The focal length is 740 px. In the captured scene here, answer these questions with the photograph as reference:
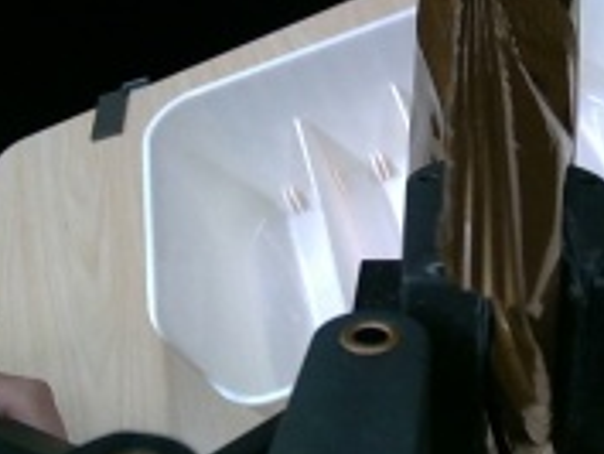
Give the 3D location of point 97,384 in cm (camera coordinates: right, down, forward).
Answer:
(-9.8, 7.6, 39.3)

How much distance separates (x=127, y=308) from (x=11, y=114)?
0.935 meters

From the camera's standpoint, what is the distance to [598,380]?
0.254 ft

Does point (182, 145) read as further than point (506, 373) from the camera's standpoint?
Yes

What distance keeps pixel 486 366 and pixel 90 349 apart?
1.162 feet

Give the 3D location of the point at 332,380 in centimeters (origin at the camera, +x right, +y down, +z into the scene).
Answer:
(0.3, 1.4, 6.9)

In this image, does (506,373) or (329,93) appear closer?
(506,373)

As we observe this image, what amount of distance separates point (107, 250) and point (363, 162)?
0.159m

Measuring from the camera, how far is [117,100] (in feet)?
1.747

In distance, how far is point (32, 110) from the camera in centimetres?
124.6

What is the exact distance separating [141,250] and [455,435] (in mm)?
371

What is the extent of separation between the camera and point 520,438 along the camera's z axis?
0.081 meters

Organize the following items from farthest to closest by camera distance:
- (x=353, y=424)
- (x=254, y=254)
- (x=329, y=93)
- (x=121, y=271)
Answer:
(x=121, y=271) > (x=254, y=254) > (x=329, y=93) > (x=353, y=424)

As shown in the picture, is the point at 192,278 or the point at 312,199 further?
the point at 312,199

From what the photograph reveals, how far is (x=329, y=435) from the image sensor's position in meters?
0.062

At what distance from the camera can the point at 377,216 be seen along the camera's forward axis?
38.2 centimetres

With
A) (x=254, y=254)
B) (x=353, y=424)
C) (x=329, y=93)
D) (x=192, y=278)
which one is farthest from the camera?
(x=254, y=254)

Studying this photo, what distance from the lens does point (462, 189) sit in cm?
7.6

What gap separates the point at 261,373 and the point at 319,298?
0.050 metres

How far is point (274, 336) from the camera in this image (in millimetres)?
361

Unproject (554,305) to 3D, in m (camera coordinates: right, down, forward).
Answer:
(0.028, 0.009, 0.079)

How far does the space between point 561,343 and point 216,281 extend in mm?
284

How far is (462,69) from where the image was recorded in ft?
0.243
